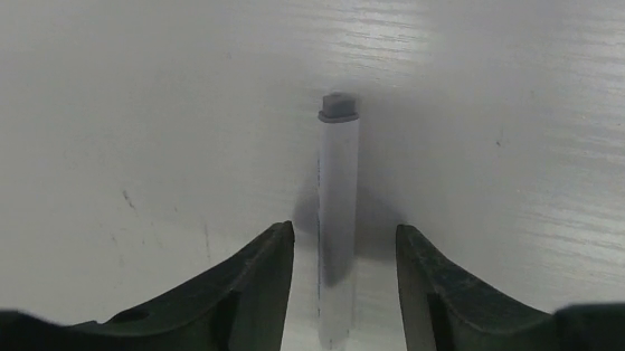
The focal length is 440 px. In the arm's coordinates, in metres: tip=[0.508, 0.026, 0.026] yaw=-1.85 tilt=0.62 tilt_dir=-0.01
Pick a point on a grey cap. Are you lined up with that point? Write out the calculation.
Grey cap: pixel (339, 104)
Where the gripper would land if lowered straight down: (343, 230)
Offset right in the image ≈ -0.001 m
Offset up in the image ≈ 0.042 m
Image right, in the arm's axes = (cos(yaw), sin(yaw)) = (cos(-1.85), sin(-1.85)) = (-0.276, -0.961)
Image up, in the arm's axes = (-sin(yaw), cos(yaw)) = (0.961, -0.276)
Move = offset right × image right + offset up × image up = -0.001 × (-0.276, -0.961) + 0.042 × (0.961, -0.276) = (0.041, -0.011) m
Goal = tip + move = (0.508, 0.026) + (0.041, -0.011) = (0.549, 0.015) m
Distance to move = √(0.041² + (-0.011)²) = 0.042 m
Lined up (within 0.02 m)? 0.042 ≥ 0.02, so no
